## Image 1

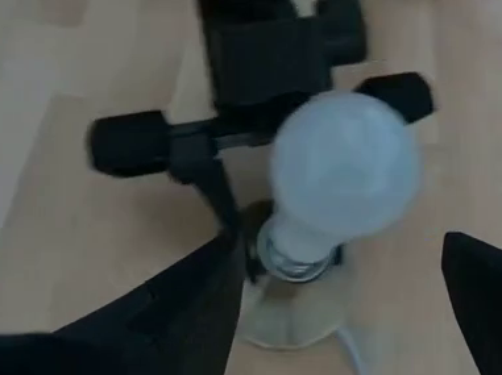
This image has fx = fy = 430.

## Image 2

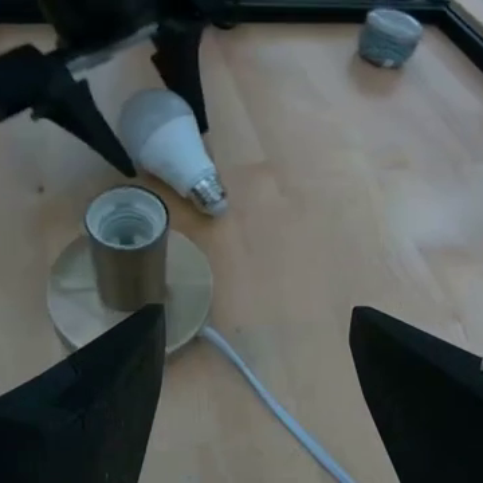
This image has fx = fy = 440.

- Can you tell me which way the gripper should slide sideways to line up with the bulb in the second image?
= left
